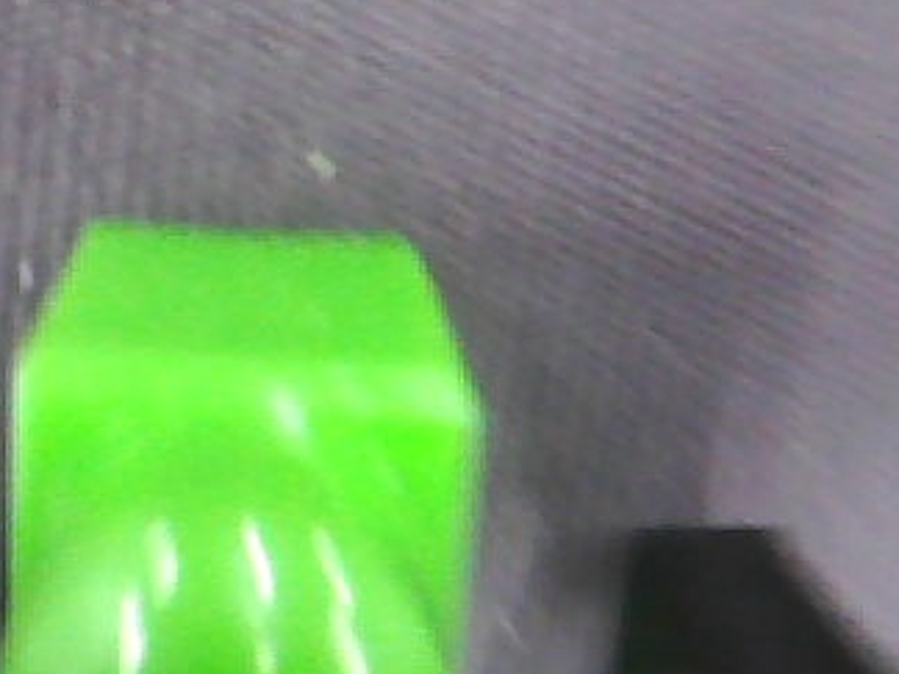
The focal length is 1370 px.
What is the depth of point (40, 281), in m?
0.126
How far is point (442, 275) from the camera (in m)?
0.123
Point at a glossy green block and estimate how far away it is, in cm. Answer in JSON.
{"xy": [248, 406], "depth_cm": 9.4}
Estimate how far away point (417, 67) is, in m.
0.117
